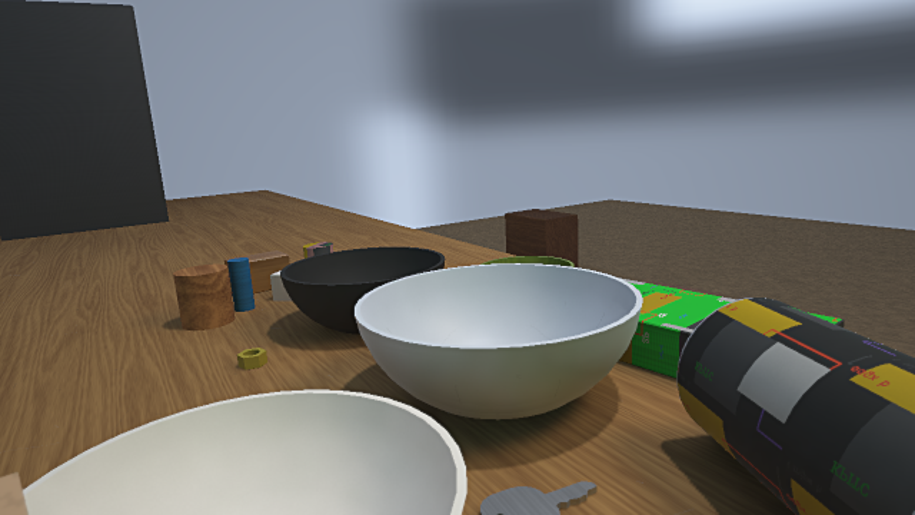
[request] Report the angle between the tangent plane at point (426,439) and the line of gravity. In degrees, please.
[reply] approximately 18°
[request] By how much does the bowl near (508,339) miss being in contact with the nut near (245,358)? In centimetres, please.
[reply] approximately 9.5 centimeters
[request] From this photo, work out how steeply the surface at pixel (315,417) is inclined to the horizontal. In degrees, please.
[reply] approximately 65°
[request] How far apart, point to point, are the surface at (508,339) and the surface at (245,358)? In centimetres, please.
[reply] approximately 17.0 centimeters
